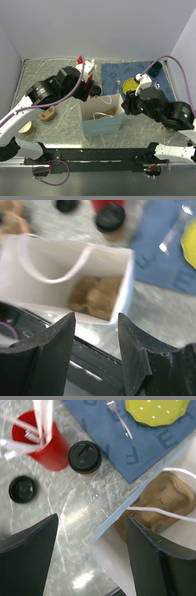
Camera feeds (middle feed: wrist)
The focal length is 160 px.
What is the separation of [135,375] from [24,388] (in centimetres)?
4.6

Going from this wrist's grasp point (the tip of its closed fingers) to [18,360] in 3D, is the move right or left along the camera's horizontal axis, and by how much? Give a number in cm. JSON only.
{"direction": "left", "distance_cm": 2.4}

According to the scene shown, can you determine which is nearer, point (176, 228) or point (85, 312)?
point (85, 312)

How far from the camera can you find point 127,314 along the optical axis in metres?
0.467

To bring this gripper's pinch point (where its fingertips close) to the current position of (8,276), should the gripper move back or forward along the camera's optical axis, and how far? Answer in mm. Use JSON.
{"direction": "forward", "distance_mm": 139}

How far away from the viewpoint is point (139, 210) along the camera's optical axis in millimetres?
498

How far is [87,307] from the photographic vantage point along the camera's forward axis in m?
0.403

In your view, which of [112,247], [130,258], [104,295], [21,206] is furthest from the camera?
[21,206]

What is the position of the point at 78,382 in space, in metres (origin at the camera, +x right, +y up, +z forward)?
(-0.057, -0.248, 0.471)

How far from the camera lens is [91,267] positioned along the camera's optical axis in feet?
1.168

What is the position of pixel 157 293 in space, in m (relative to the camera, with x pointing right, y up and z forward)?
(0.171, 0.012, 0.455)

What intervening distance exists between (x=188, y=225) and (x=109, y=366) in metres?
0.463

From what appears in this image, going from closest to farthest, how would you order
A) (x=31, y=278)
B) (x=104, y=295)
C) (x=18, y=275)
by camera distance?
(x=18, y=275)
(x=31, y=278)
(x=104, y=295)

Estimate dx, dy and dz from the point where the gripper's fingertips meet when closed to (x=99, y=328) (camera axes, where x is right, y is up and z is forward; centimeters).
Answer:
(0.7, -7.4, 33.1)

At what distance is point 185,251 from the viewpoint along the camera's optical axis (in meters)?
0.437

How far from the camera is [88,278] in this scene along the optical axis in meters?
0.455

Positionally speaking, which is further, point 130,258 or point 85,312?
point 85,312

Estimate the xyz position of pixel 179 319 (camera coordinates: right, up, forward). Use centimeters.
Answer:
(22.3, -5.9, 43.3)

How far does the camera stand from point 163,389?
0.157ft

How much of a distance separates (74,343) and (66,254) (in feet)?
0.933

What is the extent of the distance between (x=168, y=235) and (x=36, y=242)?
36.9 cm

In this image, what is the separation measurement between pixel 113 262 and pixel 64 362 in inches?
8.32

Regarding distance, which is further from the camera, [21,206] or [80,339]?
[21,206]

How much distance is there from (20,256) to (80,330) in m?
0.279

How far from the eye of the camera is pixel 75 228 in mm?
543

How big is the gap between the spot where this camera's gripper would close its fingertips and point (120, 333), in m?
0.029

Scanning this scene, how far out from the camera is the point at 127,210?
507 millimetres
